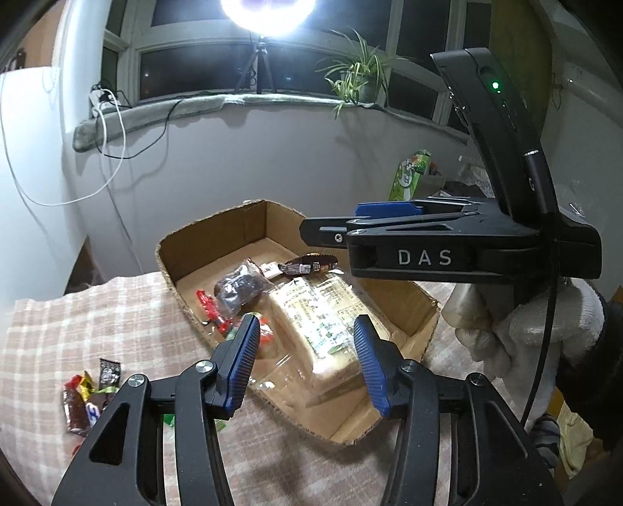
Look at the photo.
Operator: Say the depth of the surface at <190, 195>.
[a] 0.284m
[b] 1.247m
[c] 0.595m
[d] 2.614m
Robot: c
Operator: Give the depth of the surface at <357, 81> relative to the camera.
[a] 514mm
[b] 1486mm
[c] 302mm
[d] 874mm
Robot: a
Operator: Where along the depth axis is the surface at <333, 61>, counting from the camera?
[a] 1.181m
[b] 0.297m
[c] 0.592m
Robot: c
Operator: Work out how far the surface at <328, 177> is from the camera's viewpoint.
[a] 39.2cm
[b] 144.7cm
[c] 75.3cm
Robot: c
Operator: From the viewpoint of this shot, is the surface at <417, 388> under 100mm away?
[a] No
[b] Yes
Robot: b
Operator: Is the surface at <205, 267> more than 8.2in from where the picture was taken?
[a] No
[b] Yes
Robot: b
